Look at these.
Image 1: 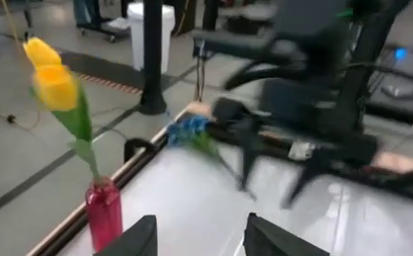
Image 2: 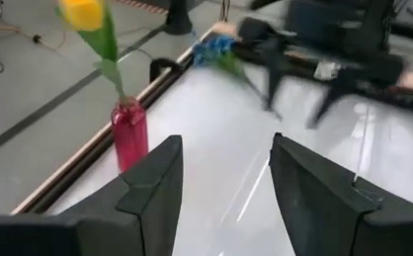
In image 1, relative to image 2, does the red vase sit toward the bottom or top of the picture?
Bottom.
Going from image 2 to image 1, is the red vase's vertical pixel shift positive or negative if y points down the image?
Positive.
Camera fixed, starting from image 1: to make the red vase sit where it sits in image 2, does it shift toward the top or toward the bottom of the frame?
Toward the top.
